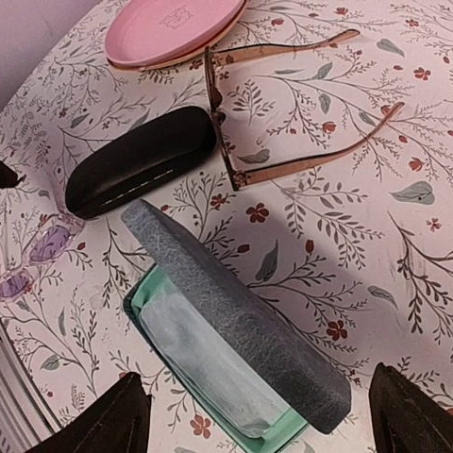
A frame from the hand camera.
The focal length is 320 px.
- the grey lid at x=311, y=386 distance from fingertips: 40mm
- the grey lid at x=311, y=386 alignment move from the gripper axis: right: 23mm, then down: 26mm
